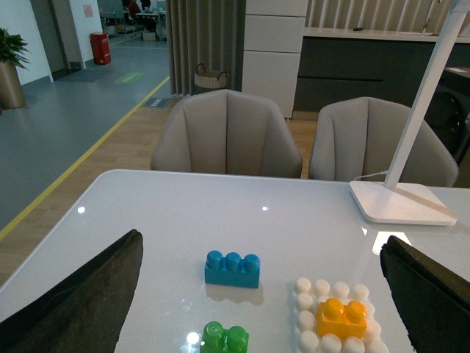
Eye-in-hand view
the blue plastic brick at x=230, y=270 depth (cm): 49.4
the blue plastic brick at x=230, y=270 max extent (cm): 9.2
